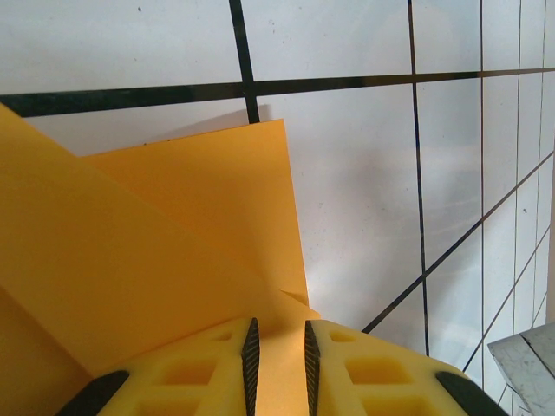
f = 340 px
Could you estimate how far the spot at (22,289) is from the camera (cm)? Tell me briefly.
The spot at (22,289) sits 5.8cm from the camera.

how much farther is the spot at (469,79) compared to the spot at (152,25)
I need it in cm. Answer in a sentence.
The front-to-back separation from the spot at (152,25) back to the spot at (469,79) is 13.4cm.

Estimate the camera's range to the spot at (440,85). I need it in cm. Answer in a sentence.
The camera sees the spot at (440,85) at a depth of 17.9cm.

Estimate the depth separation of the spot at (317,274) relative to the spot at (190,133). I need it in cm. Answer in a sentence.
Seen from the camera, the spot at (317,274) lies further off than the spot at (190,133) by about 3.8cm.

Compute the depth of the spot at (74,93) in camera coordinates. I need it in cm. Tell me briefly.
The camera is separated from the spot at (74,93) by 6.4cm.

